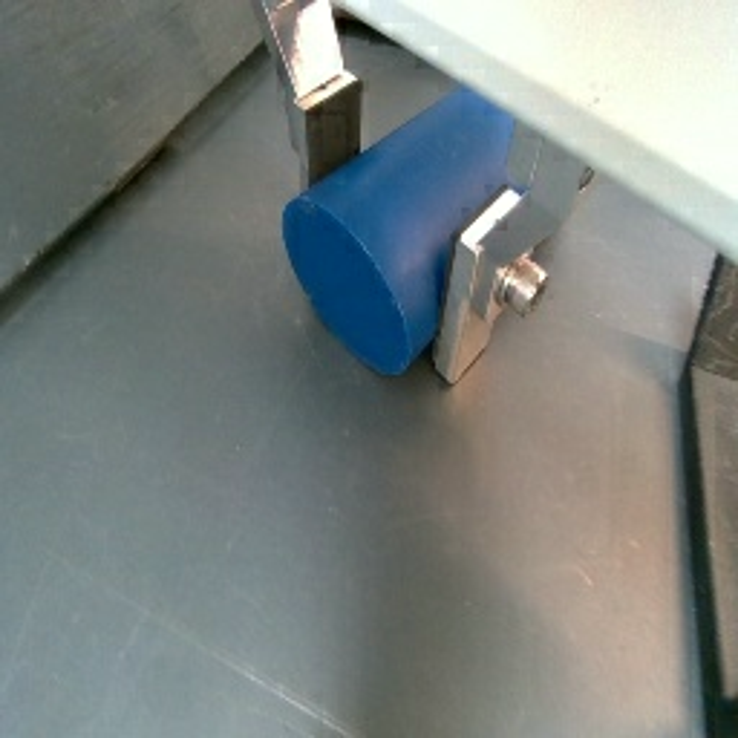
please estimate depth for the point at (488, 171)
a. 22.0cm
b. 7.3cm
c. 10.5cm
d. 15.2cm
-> d
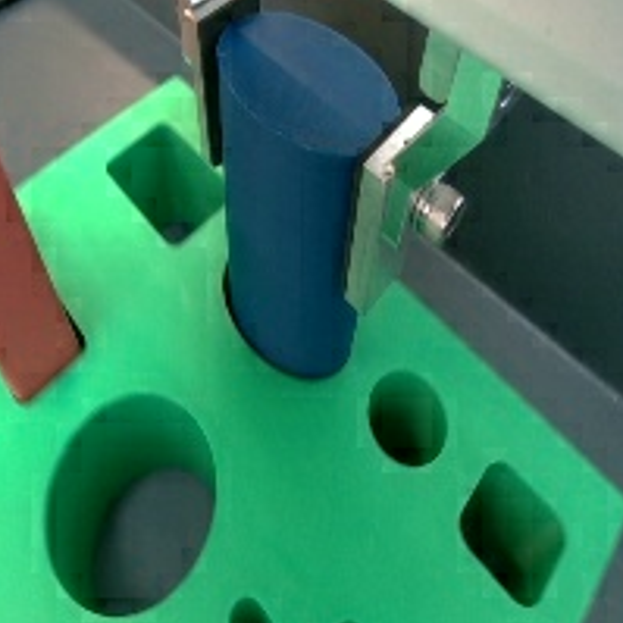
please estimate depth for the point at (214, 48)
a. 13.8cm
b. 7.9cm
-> a
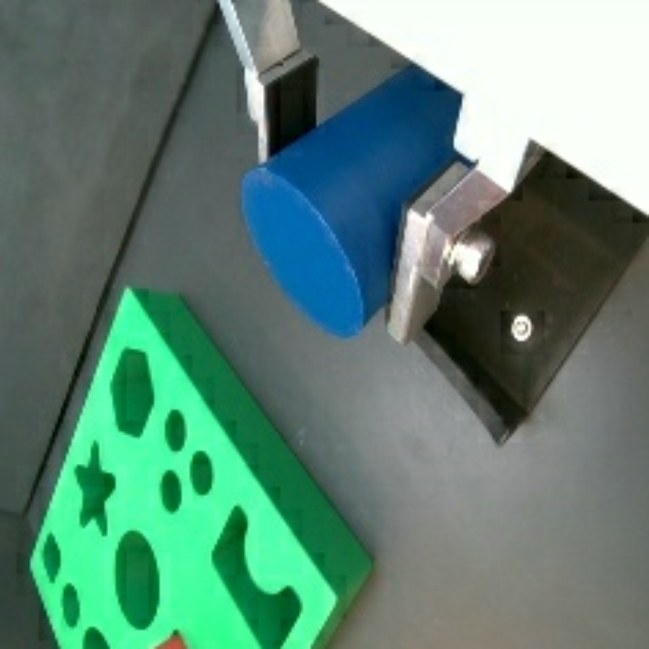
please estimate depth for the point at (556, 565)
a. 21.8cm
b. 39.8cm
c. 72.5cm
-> a
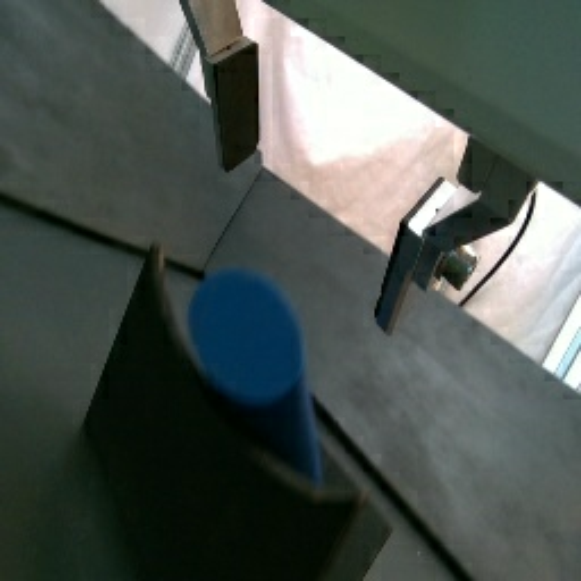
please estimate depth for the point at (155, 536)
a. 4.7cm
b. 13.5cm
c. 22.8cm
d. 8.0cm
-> b
